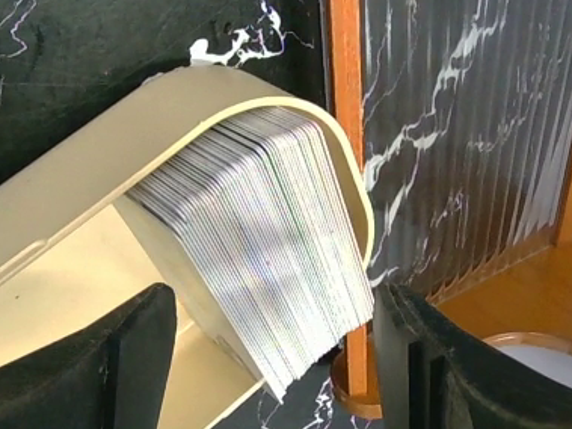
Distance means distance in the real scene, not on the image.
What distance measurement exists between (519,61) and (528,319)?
135 mm

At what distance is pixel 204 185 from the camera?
0.468 feet

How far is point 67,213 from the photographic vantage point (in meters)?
0.14

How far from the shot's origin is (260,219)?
0.15m

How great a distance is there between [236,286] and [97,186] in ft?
0.15

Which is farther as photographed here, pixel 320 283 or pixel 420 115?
pixel 420 115

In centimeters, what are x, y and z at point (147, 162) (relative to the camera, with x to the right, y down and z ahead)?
(-3.2, -1.2, 13.9)

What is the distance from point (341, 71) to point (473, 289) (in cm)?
20.0

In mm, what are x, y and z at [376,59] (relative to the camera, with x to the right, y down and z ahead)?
(35, -60, 231)

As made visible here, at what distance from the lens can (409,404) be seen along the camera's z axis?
104 millimetres

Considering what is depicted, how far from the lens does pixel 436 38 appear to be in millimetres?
244

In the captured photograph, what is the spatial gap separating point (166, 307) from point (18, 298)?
73mm

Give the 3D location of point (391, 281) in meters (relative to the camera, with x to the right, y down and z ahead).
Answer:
(0.055, 0.035, 0.307)

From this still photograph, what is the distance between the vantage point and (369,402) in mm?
281

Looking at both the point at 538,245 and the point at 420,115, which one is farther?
the point at 538,245

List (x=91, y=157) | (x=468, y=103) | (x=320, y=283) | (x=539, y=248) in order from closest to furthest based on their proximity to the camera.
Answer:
1. (x=91, y=157)
2. (x=320, y=283)
3. (x=468, y=103)
4. (x=539, y=248)

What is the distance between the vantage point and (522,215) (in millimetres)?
348

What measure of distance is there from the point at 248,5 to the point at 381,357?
117 millimetres

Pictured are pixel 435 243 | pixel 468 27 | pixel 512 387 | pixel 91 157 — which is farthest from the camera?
pixel 435 243

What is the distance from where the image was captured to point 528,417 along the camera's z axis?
0.193 ft

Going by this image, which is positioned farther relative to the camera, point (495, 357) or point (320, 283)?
point (320, 283)

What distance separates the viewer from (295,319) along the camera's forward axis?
0.593 feet

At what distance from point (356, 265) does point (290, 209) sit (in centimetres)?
3.8
